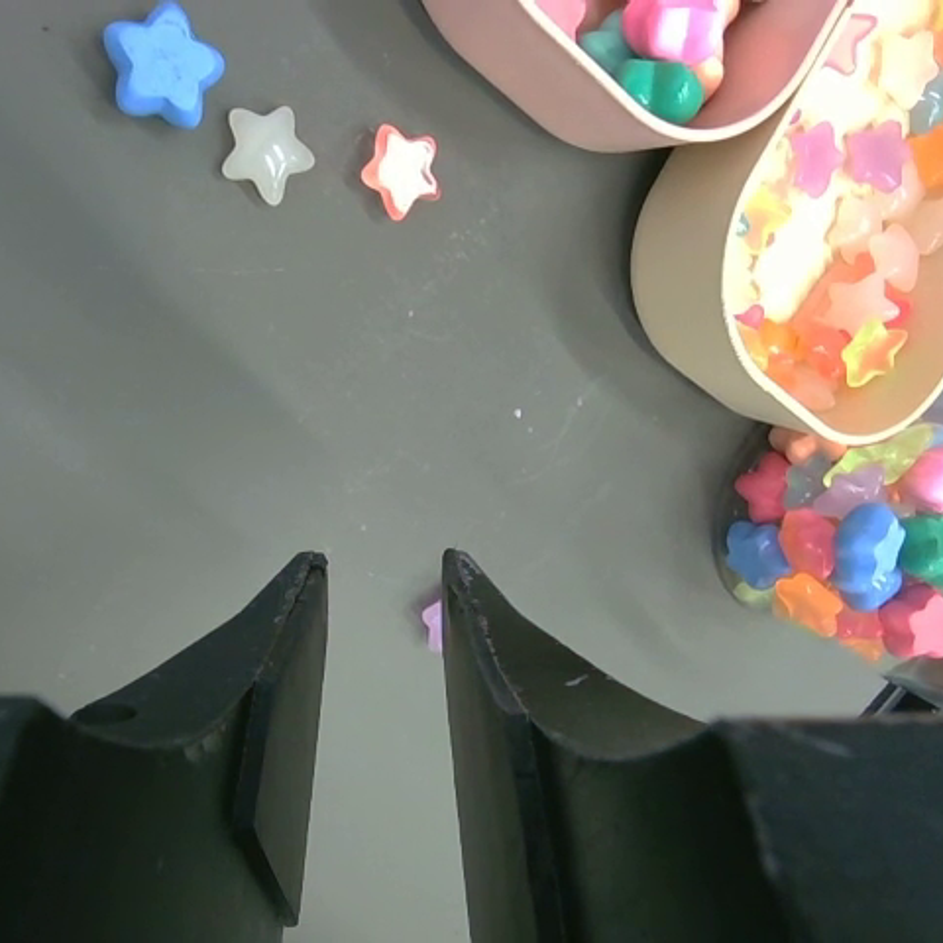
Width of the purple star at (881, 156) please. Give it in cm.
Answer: Around 1.9 cm
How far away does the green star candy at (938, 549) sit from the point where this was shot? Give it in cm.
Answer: Around 22.3 cm
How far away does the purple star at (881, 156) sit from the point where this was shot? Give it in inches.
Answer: Around 9.2 in
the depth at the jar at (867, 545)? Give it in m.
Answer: Around 0.219 m
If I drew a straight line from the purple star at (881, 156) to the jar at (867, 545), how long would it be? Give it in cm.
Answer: Around 12.1 cm
